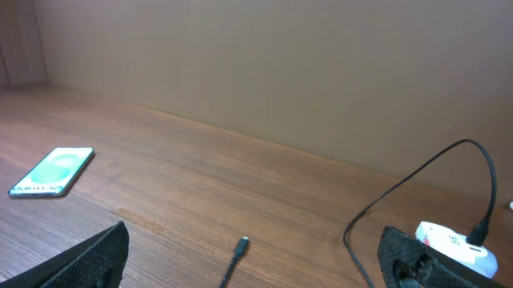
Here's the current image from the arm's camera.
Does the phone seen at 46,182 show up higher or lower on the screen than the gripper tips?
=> The phone seen at 46,182 is higher in the camera image.
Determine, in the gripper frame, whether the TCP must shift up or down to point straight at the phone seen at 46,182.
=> Go down.
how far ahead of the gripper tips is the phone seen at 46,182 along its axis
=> The phone seen at 46,182 is 25.5cm ahead.
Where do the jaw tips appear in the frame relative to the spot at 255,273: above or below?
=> The jaw tips appear above the spot at 255,273 in the frame.
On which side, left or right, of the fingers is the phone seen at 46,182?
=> For the phone seen at 46,182, it's left.
